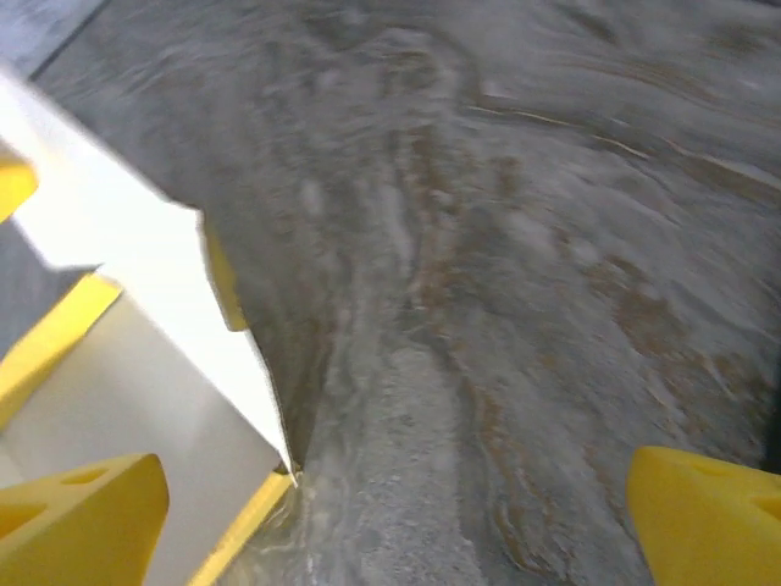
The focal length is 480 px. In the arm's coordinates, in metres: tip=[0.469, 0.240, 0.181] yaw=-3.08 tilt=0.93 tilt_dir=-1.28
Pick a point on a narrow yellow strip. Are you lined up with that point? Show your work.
Narrow yellow strip: pixel (33, 357)
Where the gripper would land if lowered straight down: (494, 501)
Gap right in the picture ≈ -0.297 m
Gap up in the picture ≈ 0.097 m
Picture right, in the arm's axes = (cos(yaw), sin(yaw)) = (cos(-3.08), sin(-3.08)) = (-0.998, -0.062)
Picture up, in the arm's axes = (-sin(yaw), cos(yaw)) = (0.062, -0.998)
Move = gap right * picture right + gap up * picture up = -0.297 * (-0.998, -0.062) + 0.097 * (0.062, -0.998) = (0.302, -0.078) m
New position = tip + move = (0.469, 0.240) + (0.302, -0.078) = (0.771, 0.162) m
Distance to move = sqrt(0.302^2 + (-0.078)^2) = 0.312 m
Lined up (within 0.02 m)? 0.312 >= 0.02, so no
